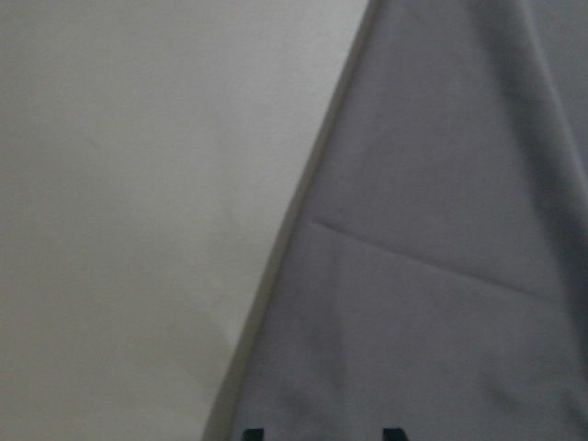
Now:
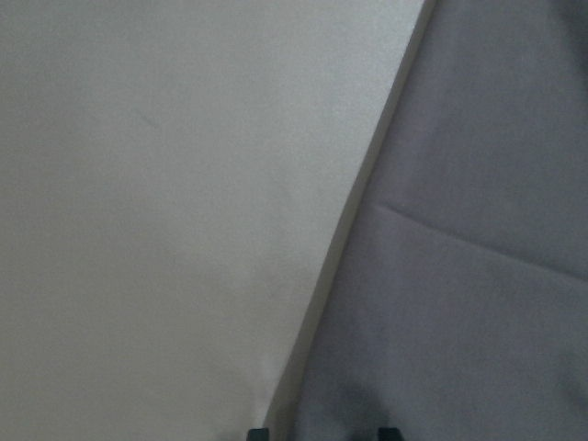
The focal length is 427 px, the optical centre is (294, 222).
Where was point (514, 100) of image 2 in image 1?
[441, 123]
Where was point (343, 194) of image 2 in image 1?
[279, 211]
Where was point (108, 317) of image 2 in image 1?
[50, 331]
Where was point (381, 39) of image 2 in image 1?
[316, 67]
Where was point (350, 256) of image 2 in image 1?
[286, 269]
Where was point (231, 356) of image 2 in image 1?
[170, 365]
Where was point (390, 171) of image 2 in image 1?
[325, 189]
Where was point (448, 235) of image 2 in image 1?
[379, 248]
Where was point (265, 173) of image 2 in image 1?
[205, 192]
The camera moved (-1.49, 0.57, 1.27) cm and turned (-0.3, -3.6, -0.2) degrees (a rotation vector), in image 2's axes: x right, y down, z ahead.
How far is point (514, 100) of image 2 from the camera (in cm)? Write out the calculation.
Match in image 1: (441, 123)
Lens distortion: small
Without the rotation = (441, 123) rotated by (0.3, 3.6, 0.2) degrees = (472, 119)
Disparity in x = 472 - 514 = -42 px
Pixels from centre = 472 - 294 = 178 px
Depth = (focal length * move right - pixels from centre * move ahead) / disparity = (427 * (-1.49) - 178 * 1.27) / (-42) = (-636.23 - 226.06) / (-42) = -862.29 / (-42) = 20.5 cm
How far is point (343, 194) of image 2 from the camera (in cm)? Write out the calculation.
Match in image 1: (279, 211)
Lens distortion: small
Without the rotation = (279, 211) rotated by (0.3, 3.6, 0.2) degrees = (306, 209)
Disparity in x = 306 - 343 = -37 px
Pixels from centre = 306 - 294 = 12 px
Depth = (focal length * move right - pixels from centre * move ahead) / disparity = (427 * (-1.49) - 12 * 1.27) / (-37) = (-636.23 - 15.24) / (-37) = -651.47 / (-37) = 17.6 cm
